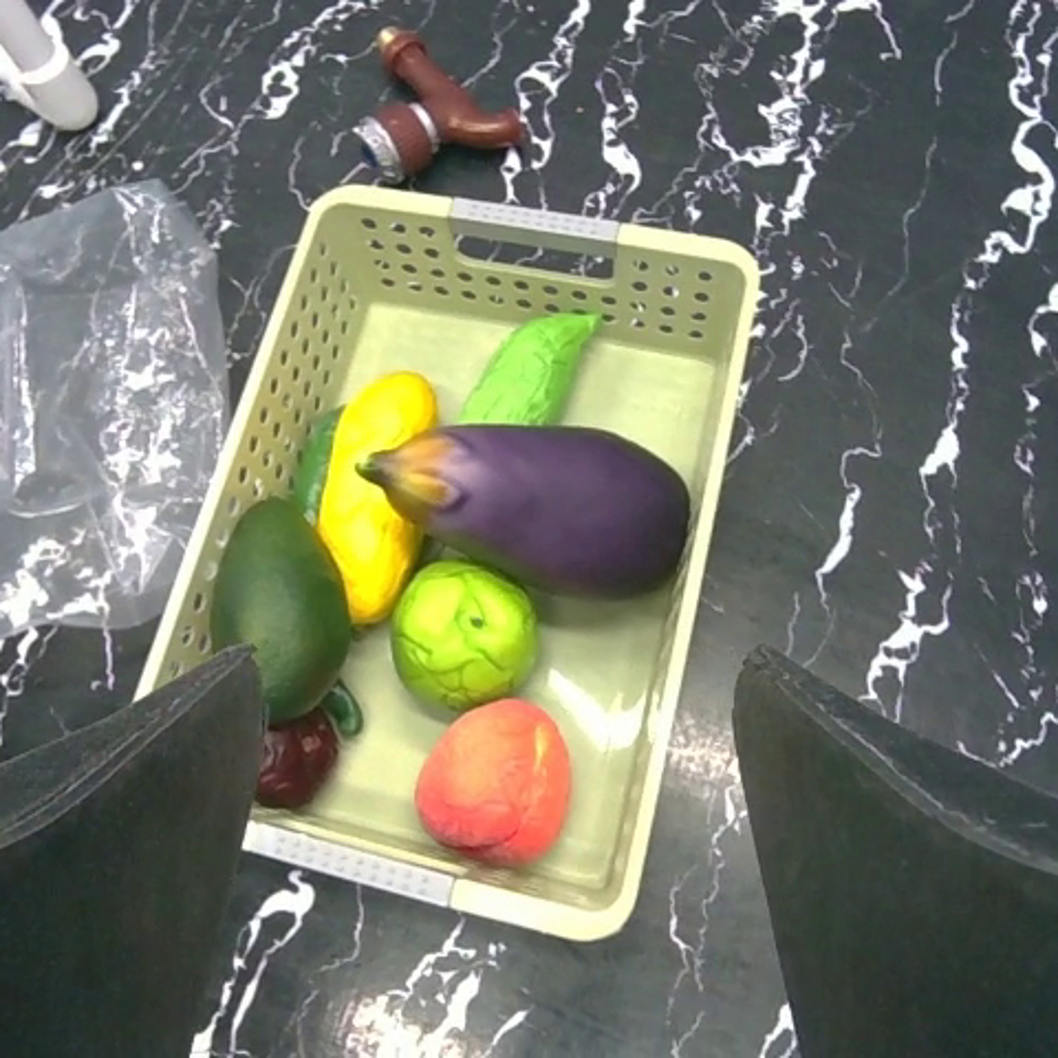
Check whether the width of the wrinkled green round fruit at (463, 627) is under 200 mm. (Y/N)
Y
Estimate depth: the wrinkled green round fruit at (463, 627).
About 396 mm
